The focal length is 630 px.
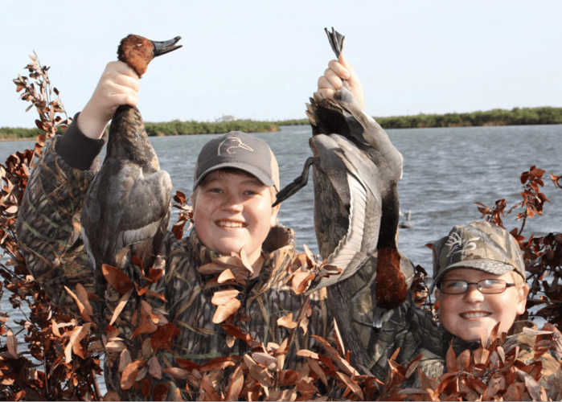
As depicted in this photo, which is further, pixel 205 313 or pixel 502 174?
pixel 502 174

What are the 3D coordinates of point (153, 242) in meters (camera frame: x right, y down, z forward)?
(-0.50, 0.16, 2.43)

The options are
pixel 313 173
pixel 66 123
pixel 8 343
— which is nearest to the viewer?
pixel 313 173

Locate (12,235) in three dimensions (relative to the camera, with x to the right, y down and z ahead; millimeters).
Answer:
(-1817, 237, 4242)

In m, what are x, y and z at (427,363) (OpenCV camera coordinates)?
(0.56, 0.62, 2.41)

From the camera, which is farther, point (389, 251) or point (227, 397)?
point (389, 251)

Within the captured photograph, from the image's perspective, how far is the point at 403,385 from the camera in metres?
2.40

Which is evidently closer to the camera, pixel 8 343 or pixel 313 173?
pixel 313 173

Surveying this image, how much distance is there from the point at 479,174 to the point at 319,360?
100 feet

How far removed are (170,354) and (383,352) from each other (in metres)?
0.84

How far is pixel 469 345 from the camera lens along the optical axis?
8.18 feet

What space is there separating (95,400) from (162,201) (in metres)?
2.19

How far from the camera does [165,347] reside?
2330 millimetres

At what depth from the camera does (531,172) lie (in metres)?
4.40

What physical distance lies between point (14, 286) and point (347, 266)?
9.07 feet

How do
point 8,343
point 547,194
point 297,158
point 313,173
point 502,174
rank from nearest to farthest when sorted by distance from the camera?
point 313,173 → point 8,343 → point 547,194 → point 502,174 → point 297,158

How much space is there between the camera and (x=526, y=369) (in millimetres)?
2148

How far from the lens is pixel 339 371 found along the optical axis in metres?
2.20

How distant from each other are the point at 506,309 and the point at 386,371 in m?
0.57

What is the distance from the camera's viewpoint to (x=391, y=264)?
2377mm

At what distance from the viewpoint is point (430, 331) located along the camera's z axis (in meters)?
2.52

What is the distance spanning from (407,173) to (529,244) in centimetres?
2948

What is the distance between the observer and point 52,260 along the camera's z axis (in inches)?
102
